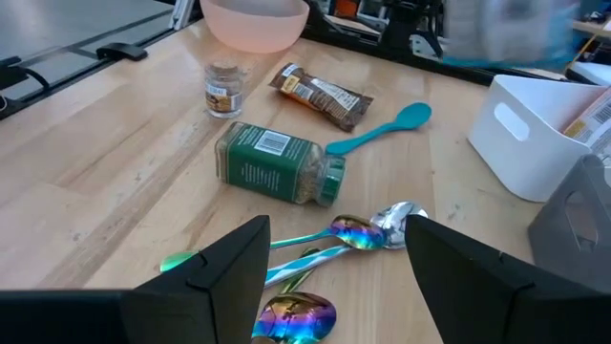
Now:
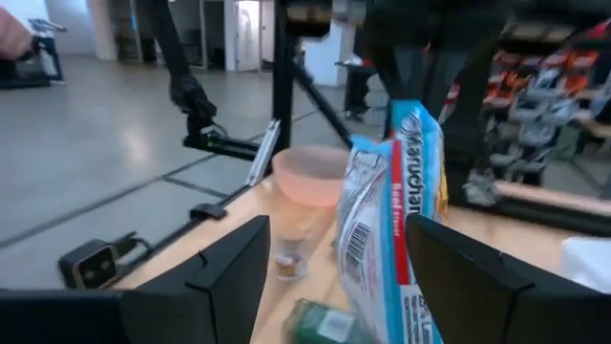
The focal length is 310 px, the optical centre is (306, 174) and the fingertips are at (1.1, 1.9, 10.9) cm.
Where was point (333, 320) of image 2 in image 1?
[270, 138]
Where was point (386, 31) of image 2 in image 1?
out of view
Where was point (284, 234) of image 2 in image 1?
[215, 63]
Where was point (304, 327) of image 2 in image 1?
[238, 144]
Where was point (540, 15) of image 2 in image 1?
out of view
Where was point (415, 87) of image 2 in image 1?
out of view
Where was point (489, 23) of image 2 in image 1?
out of view
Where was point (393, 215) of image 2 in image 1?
out of view
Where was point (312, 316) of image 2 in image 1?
[248, 135]
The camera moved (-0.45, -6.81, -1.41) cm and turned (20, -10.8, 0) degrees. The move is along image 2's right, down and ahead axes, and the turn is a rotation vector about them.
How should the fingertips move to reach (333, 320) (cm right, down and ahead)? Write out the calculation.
Match in image 1: (270, 138)
Lens distortion: small
With the camera's turn undone = (270, 138) rotated by (-20, 10.8, 0) degrees = (329, 248)
Disparity in y = 248 − 320 = -72 px
Pixels from centre = 248 − 174 = 74 px
Depth = (focal length × move down − pixels from centre × move ahead) / disparity = (310 × (-6.81) − 74 × (-1.41)) / (-72) = (-2111.1 − (-104.34)) / (-72) = -2006.76 / (-72) = 27.9 cm
Right of the camera = (x − centre x) × depth / focal length = (333 − 306) × 27.9 / 310 = 2.4 cm
Down from the camera = (y − centre y) × depth / focal length = (320 − 174) × 27.9 / 310 = 13.1 cm
Offset = (right, down, depth) − fingertips = (2.4, 13.1, 27.9) − (1.1, 1.9, 10.9) = (1.3, 11.2, 17.0) cm
If I closed now, would that point be between the fingertips? no
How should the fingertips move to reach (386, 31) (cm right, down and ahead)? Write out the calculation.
Match in image 1: out of view, so can't triangulate
Depth ≈ 17.6 cm
Right of the camera = (x − centre x) × depth / focal length = (386 − 306) × 17.6 / 310 = 4.5 cm
Down from the camera = (y − centre y) × depth / focal length = (31 − 174) × 17.6 / 310 = -8.1 cm
Offset = (right, down, depth) − fingertips = (4.5, -8.1, 17.6) − (1.1, 1.9, 10.9) = (3.4, -10.0, 6.7) cm
If I closed now, would that point be between the fingertips? no
